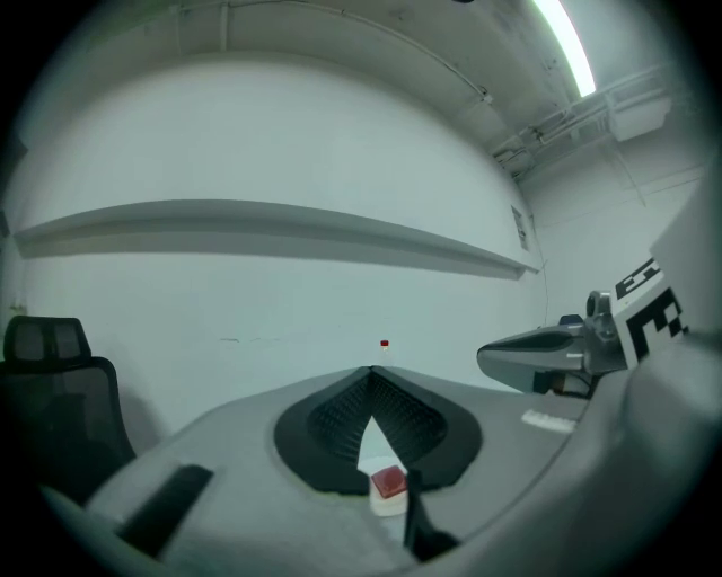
The distance between the camera and the surface at x=308, y=299 comes out to 0.725 meters.
Along the optical axis, the surface at x=508, y=182 is offset behind the surface at x=389, y=136 by 0.966 meters.
The range from the camera to the surface at x=421, y=219 is 0.845 meters.
